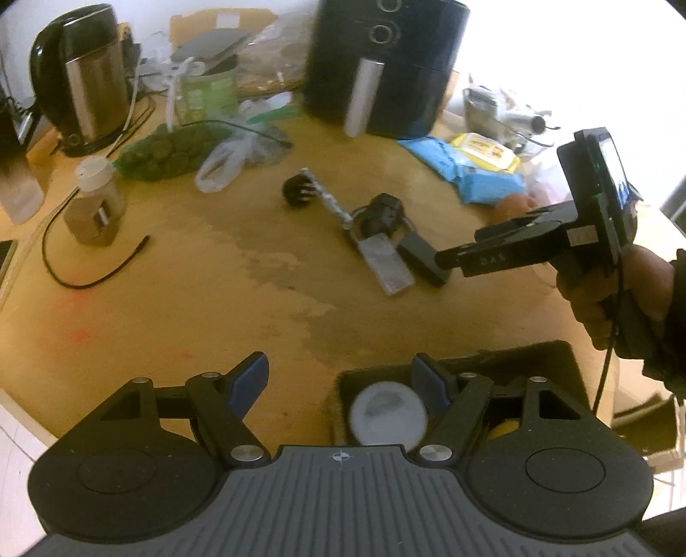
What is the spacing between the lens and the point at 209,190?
36.8 cm

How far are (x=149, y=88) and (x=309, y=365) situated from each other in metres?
0.676

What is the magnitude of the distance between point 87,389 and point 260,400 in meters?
0.173

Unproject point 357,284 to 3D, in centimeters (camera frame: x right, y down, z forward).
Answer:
(1.9, -0.2, 33.6)

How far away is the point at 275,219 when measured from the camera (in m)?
0.366

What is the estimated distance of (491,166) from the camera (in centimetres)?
48.1

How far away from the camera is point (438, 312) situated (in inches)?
13.21

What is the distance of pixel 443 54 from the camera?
1.264 feet

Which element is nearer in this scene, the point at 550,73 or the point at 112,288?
the point at 112,288

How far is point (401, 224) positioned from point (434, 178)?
0.148m

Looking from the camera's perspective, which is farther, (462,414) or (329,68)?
(329,68)

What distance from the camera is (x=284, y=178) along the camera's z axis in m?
0.410

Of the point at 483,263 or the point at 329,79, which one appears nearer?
the point at 483,263

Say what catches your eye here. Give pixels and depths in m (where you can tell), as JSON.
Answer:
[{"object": "white lid", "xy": [388, 414], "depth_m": 0.204}, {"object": "black cable", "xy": [86, 286]}, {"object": "dark bin", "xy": [553, 364], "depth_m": 0.260}, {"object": "kettle", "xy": [84, 77]}, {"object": "small jar", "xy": [96, 177], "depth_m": 0.266}]

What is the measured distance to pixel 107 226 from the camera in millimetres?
294

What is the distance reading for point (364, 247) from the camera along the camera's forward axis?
34.1 centimetres

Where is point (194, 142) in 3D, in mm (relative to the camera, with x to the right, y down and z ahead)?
(-200, -198, 373)

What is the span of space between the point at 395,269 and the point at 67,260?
0.395 meters
